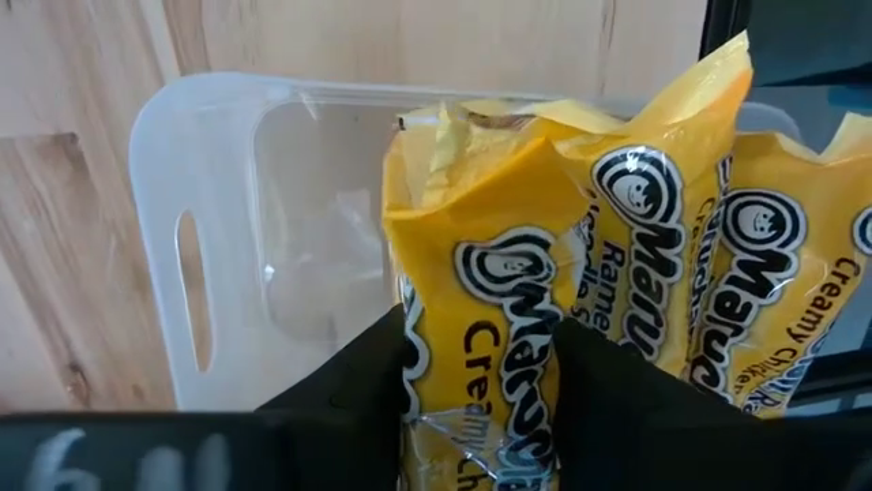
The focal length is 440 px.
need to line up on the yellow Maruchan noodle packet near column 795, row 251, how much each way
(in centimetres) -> right: 8.1 cm, up: 1.6 cm
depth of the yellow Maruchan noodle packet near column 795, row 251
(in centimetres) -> 11.2 cm
